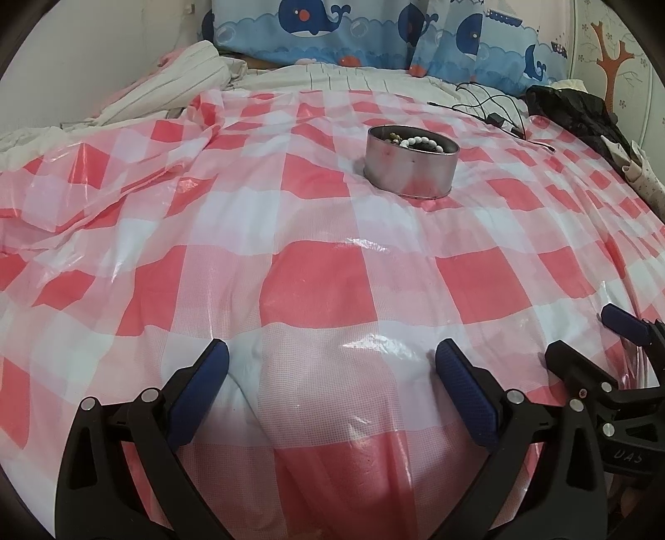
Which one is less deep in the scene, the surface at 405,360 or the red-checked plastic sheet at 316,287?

surface at 405,360

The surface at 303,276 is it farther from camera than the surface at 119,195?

no

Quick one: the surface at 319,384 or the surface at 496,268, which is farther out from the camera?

surface at 496,268

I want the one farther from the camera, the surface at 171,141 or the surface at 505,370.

surface at 171,141

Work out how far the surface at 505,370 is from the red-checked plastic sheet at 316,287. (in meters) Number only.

0.113

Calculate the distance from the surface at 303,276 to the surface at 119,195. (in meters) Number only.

0.217

